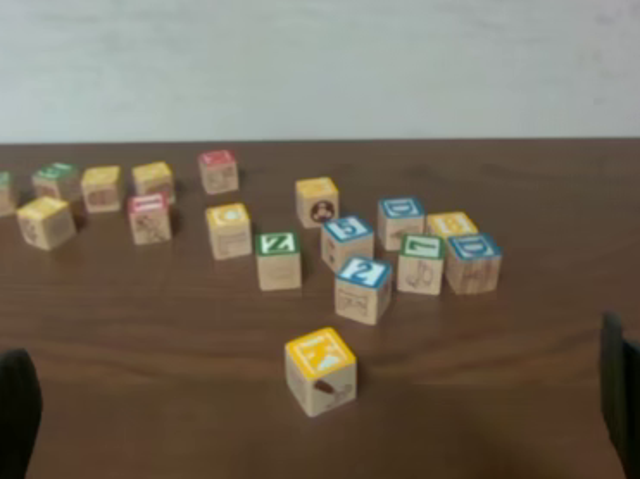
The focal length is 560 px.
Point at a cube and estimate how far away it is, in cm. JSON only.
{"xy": [276, 243], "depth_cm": 39.9}
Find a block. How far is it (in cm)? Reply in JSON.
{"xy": [320, 354], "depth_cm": 30.5}
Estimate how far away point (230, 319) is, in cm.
37.5
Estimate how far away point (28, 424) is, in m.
0.086
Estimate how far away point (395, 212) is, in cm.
43.2
